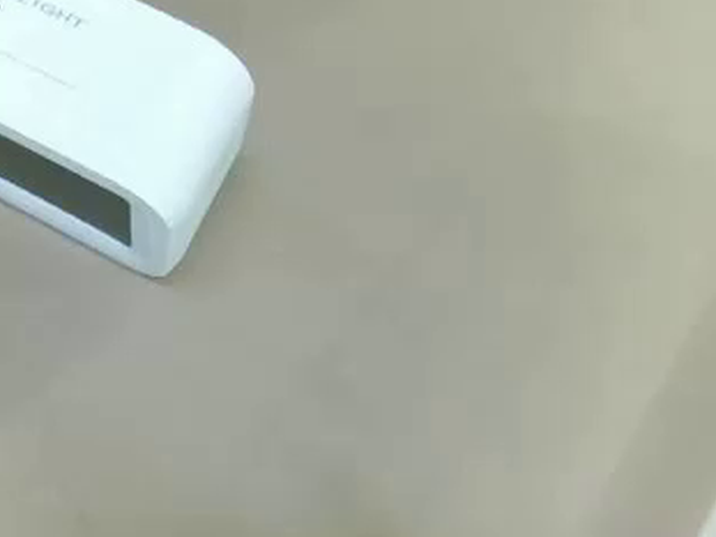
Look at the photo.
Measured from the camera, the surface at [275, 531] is 24.2 cm away.
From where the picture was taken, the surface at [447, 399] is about 26.5 cm away.
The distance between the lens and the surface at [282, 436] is 25.0 cm.
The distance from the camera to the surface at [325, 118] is 28.0 cm.
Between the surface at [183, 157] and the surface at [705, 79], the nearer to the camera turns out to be the surface at [183, 157].
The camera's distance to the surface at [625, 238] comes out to 29.6 cm.
